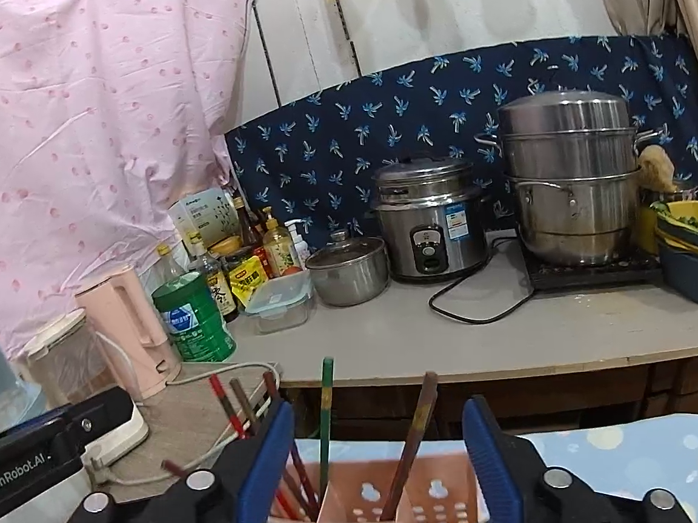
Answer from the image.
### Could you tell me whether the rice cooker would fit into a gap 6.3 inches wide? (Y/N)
N.

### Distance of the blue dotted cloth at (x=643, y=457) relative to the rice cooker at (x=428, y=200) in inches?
24.3

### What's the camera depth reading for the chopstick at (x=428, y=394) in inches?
9.5

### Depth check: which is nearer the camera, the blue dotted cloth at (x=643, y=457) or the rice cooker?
blue dotted cloth

